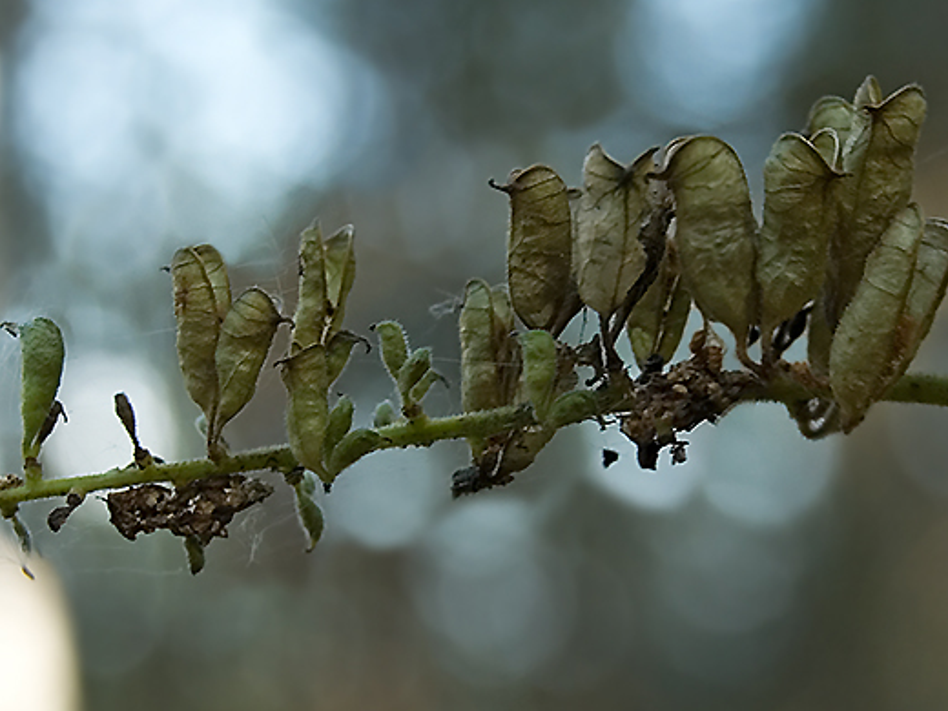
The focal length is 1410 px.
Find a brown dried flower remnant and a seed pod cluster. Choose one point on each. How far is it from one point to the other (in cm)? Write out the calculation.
Brown dried flower remnant: at (185, 507), depth ≈ 9.8 cm
Seed pod cluster: at (219, 338), depth ≈ 10.0 cm
Difference in the image plane ≈ 1.2 cm
Depth difference = 10.0 − 9.8 = 0.2 cm
Distance = √(difference in the image plane² + depth difference²) = √(1.2² + 0.2²) = 1.2 cm
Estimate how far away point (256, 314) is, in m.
0.10
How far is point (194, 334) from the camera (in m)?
0.10
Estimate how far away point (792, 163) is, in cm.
9.3
